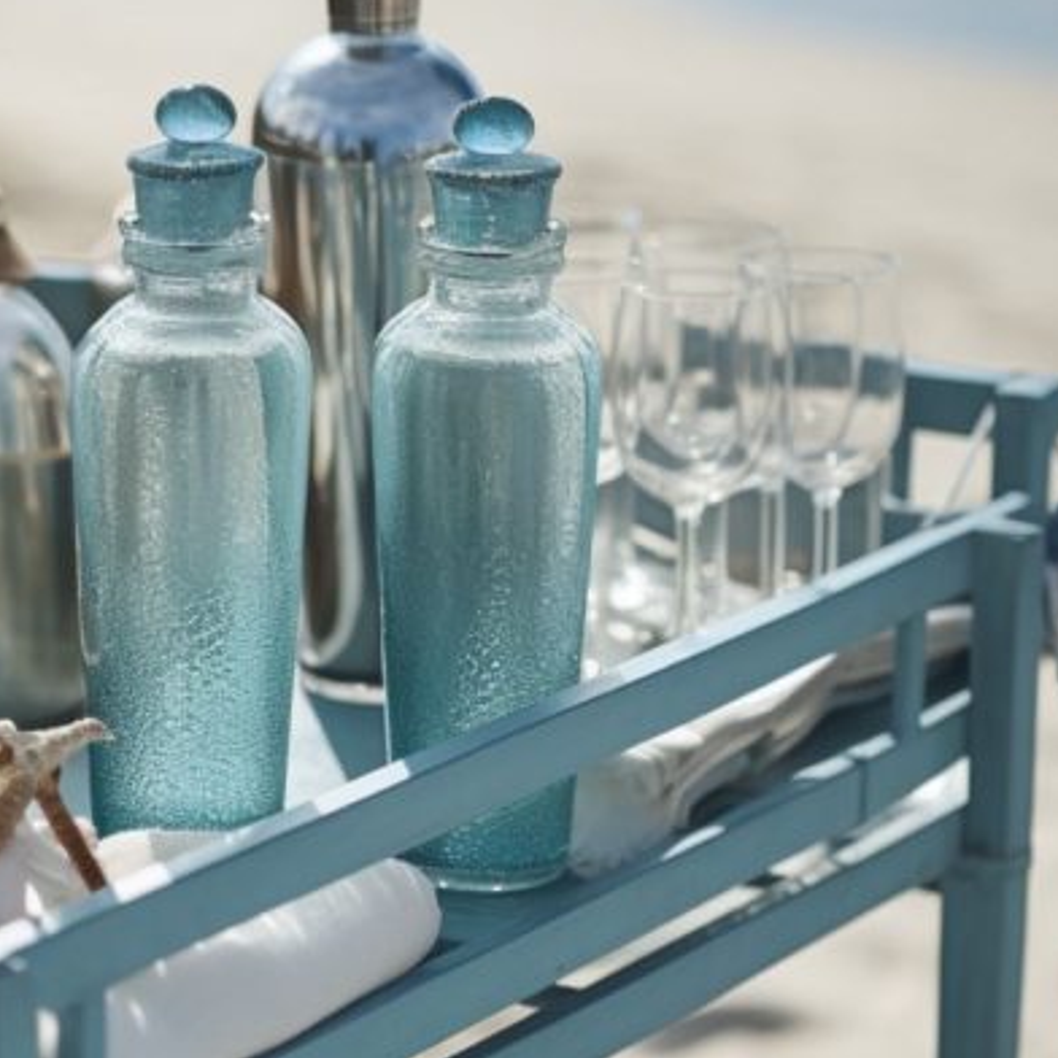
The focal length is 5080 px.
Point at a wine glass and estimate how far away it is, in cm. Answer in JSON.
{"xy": [694, 379], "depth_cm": 198.1}
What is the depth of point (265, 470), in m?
1.74
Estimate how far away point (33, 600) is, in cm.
198.1
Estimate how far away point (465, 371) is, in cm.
176.0
